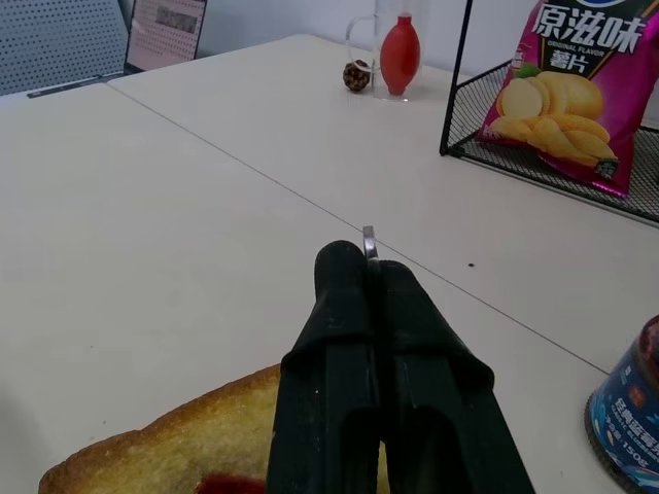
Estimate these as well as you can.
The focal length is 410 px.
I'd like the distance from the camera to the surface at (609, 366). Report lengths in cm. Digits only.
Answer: 21.3
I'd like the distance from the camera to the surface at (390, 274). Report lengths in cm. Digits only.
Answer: 8.6
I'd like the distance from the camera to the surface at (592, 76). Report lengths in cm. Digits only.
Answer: 29.7
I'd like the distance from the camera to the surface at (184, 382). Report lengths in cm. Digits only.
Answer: 20.6
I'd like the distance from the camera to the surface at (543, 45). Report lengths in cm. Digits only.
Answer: 31.2
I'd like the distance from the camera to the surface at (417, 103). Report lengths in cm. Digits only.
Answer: 50.9
